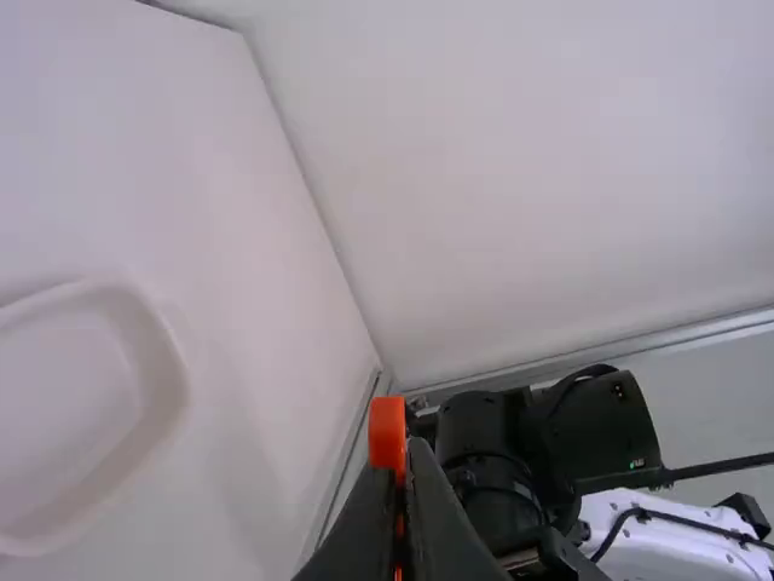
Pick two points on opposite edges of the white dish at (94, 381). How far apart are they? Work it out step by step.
Real span ≈ 16.7 cm
Opposite edges: (94, 281), (94, 518)
Span in the image = 518 − 281 = 237 px
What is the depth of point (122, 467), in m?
0.349
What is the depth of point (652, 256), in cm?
87.5
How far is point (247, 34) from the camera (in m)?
0.840
